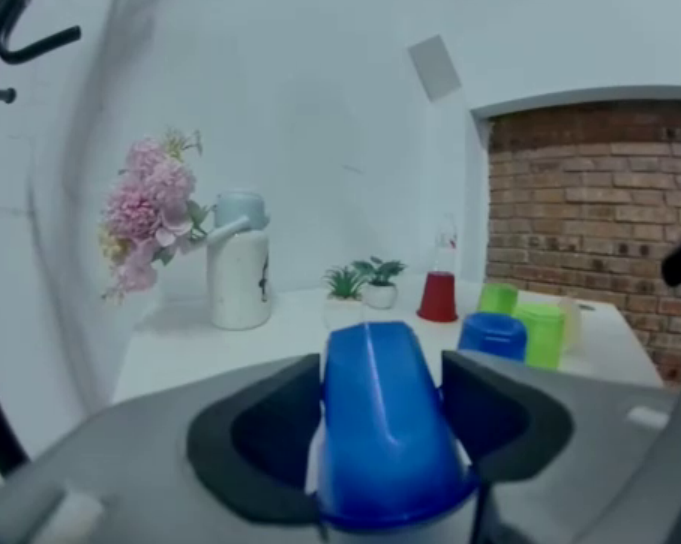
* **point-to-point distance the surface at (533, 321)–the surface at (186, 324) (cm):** 40
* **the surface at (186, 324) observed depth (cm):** 29
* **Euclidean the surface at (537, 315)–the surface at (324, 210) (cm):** 46
